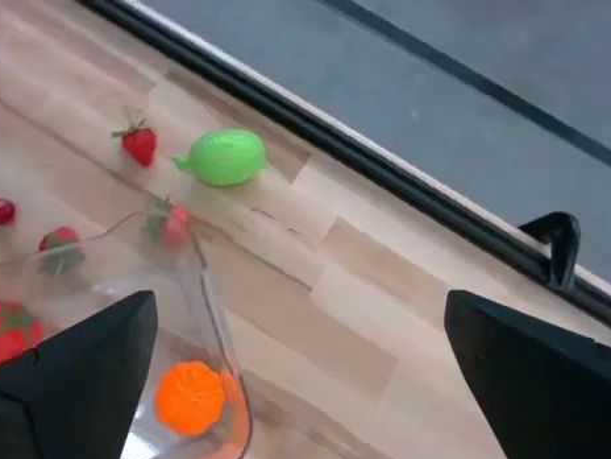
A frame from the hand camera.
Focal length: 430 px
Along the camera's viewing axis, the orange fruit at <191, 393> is 314 millimeters out.
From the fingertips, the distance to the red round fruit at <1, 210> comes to 345 millimeters.
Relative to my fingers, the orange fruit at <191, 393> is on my left.
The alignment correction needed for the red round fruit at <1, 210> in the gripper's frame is 238 millimeters left and 48 millimeters down.
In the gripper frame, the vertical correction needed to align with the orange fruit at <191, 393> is 162 millimeters down.
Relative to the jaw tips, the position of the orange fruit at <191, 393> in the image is lower.
